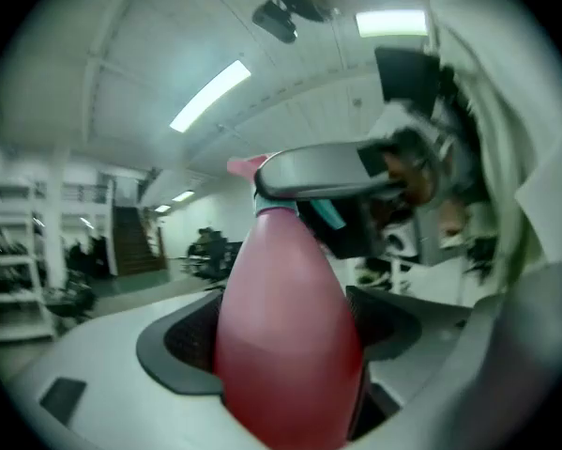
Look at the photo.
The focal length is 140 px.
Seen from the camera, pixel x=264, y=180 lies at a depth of 0.08 m.
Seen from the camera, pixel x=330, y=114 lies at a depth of 2.05 m.
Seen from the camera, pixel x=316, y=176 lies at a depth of 0.08 m.
